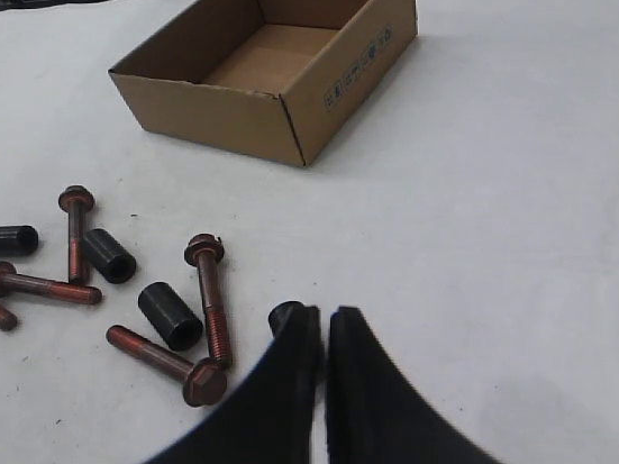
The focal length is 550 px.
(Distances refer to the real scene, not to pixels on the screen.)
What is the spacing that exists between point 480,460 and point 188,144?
1.190 feet

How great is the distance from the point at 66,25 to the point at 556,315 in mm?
628

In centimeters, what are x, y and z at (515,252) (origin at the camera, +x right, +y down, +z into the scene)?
(9.7, 0.9, 26.1)

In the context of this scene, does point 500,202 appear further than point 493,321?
Yes

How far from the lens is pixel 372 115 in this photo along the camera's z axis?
1.191 feet

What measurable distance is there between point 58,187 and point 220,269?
0.18m

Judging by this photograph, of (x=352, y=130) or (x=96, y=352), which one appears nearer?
(x=96, y=352)

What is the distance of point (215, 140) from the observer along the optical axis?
0.38m

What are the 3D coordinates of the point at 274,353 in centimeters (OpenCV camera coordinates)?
(-0.6, 2.1, 9.7)

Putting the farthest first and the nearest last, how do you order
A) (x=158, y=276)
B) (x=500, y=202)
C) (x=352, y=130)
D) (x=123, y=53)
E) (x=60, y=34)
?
(x=60, y=34)
(x=123, y=53)
(x=352, y=130)
(x=158, y=276)
(x=500, y=202)

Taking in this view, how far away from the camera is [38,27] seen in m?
0.67

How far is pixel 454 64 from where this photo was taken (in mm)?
377

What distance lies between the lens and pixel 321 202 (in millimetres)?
321

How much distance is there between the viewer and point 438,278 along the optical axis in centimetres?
26.3

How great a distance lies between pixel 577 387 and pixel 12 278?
0.30m

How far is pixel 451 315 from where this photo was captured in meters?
0.25

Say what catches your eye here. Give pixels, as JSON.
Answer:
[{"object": "sleeve", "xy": [281, 316]}]

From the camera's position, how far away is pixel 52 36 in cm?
63.3
